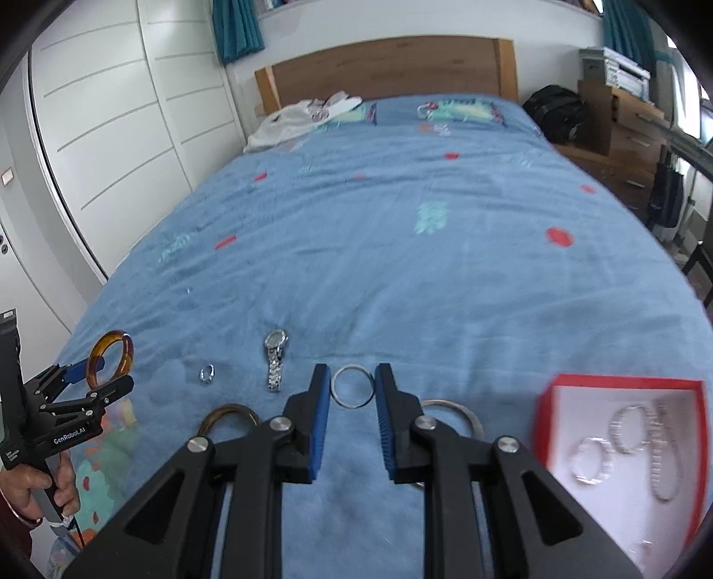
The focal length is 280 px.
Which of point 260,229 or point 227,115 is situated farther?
point 227,115

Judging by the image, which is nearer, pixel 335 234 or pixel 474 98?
pixel 335 234

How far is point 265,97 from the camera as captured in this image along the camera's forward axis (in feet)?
4.416

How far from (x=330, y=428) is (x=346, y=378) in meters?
0.045

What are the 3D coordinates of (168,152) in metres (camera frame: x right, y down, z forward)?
(-0.957, -0.765, 1.030)

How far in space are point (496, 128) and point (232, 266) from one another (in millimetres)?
1060

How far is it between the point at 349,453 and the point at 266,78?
1930mm

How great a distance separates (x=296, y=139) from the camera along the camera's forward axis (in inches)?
41.58

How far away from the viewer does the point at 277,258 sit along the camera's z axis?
0.372 metres

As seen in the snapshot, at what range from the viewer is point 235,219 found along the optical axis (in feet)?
1.700

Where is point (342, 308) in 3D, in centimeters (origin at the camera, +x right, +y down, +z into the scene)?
(-1.1, 0.9, 28.1)

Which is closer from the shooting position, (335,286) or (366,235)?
(335,286)

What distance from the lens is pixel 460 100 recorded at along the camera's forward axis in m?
0.925

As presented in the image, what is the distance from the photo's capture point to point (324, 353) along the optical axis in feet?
0.808

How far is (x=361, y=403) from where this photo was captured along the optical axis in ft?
0.662

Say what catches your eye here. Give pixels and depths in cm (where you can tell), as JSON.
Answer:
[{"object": "small ring", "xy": [207, 373]}, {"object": "thin silver ring", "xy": [352, 385]}, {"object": "red box", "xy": [624, 384]}, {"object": "watch", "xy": [275, 359], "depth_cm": 25.2}, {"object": "large silver hoop", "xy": [459, 412]}]

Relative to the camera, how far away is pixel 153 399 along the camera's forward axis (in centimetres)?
24.1

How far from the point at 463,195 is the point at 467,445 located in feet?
1.473
